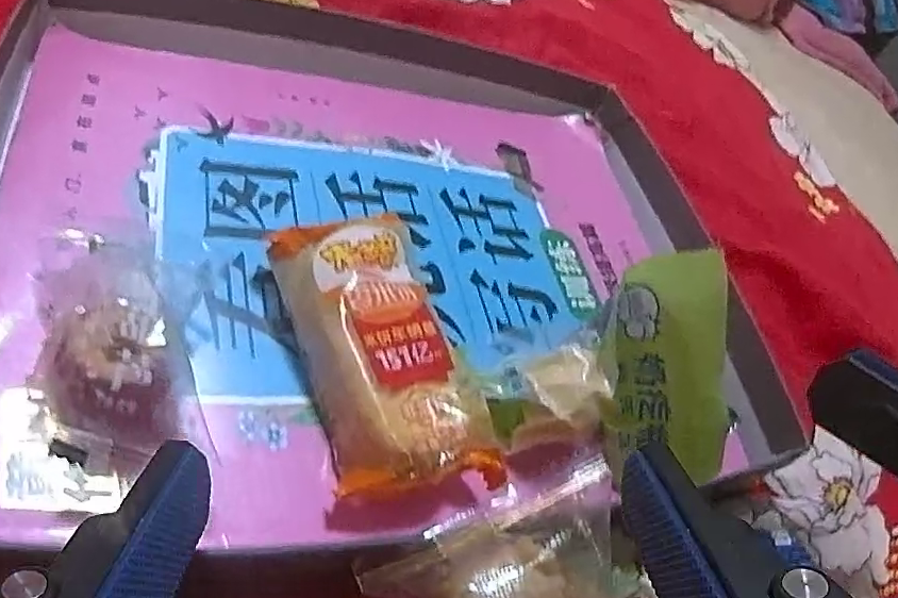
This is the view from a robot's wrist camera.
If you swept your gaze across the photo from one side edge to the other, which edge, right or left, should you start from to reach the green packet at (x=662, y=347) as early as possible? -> right
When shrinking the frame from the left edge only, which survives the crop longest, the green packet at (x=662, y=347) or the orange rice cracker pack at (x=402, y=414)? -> the green packet
